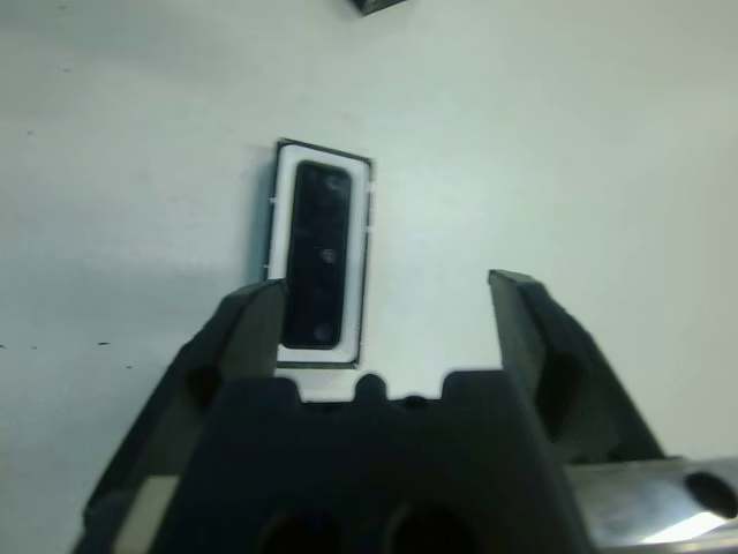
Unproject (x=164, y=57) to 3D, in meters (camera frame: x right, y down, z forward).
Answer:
(-0.107, -0.118, 0.167)

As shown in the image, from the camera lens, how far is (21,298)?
0.14 metres

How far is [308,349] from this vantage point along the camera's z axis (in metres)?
0.15

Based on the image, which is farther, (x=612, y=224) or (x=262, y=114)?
(x=612, y=224)

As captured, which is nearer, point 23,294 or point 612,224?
point 23,294

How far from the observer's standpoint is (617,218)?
0.27 metres

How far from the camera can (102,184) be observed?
0.15 meters

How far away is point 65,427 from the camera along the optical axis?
138 millimetres

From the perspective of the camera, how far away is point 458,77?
22.8cm

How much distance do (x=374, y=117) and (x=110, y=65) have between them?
13.3 centimetres

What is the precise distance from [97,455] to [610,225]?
0.34 metres

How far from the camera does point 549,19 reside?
0.865 feet

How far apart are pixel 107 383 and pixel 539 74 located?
1.076 ft

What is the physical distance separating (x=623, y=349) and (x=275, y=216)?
0.851ft

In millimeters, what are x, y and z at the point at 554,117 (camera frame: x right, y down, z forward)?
(129, -133, 254)

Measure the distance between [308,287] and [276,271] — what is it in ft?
0.05

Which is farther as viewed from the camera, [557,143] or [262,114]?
[557,143]

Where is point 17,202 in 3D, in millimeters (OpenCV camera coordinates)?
(-155, -40, 140)

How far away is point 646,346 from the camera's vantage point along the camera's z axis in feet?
0.86

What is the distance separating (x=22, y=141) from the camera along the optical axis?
143 millimetres

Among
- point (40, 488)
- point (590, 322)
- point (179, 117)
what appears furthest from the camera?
point (590, 322)

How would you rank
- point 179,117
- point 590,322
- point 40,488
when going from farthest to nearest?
point 590,322 > point 179,117 > point 40,488
